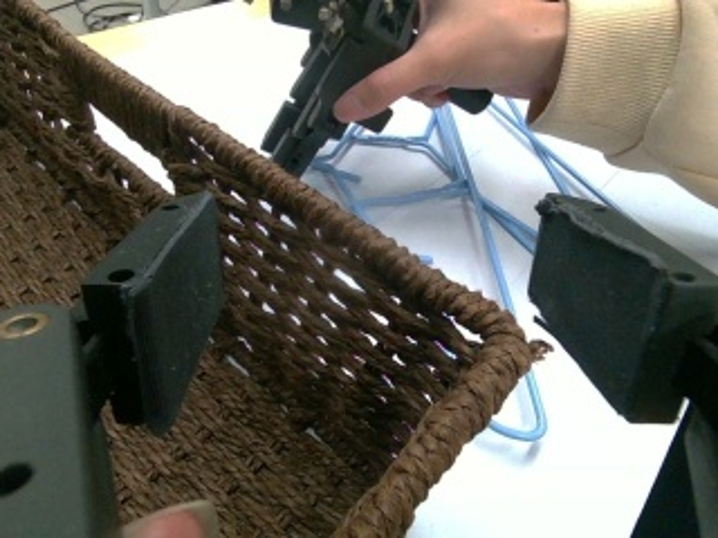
In this photo, of the brown wicker basket seen at (353, 258) and the point at (362, 133), the one closer to the camera is the brown wicker basket seen at (353, 258).
In this photo, of the point at (261, 117) and the point at (10, 364), the one closer to the camera is the point at (10, 364).
In this photo, of the point at (519, 474) and the point at (420, 395), the one closer to the camera is the point at (420, 395).
In this photo, of the point at (541, 393) and the point at (566, 285), the one closer to the camera is the point at (566, 285).
The real-world distance between the brown wicker basket seen at (353, 258) and the point at (362, 133) is approximately 268 millimeters.
